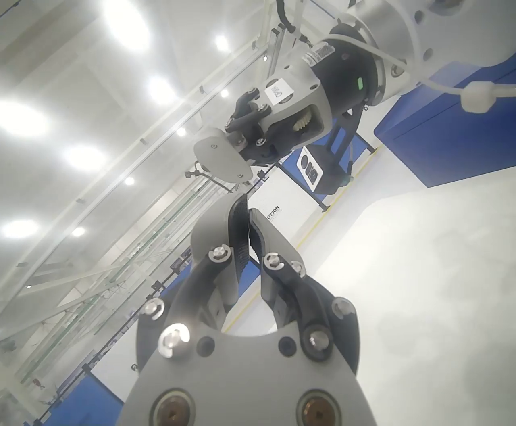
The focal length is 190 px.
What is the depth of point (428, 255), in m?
0.294
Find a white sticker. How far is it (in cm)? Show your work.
Pixel: (280, 90)
Endpoints: (268, 97), (288, 85)
Apparent size = √((288 − 268)² + (97 − 85)²) = 23 px
Physical size ≈ 1.8 cm
Depth = focal length × physical size ÷ apparent size = 190 × 1.8 ÷ 23 = 14.9 cm
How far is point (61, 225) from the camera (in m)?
4.171
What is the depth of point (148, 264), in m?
5.847
